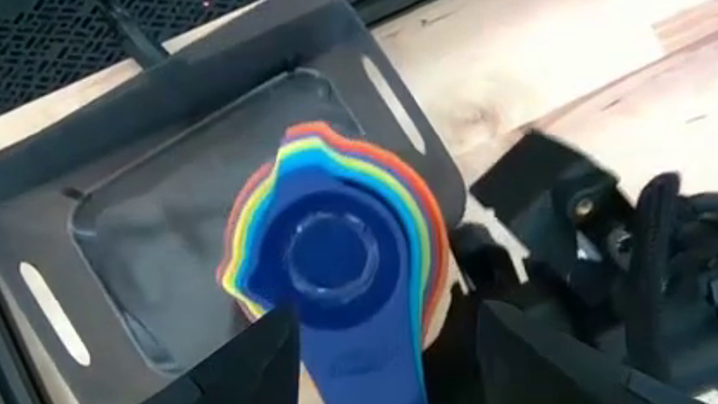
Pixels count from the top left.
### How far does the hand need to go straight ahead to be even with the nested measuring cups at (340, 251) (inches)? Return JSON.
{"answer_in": 3}

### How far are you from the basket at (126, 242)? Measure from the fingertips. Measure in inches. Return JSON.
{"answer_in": 10}

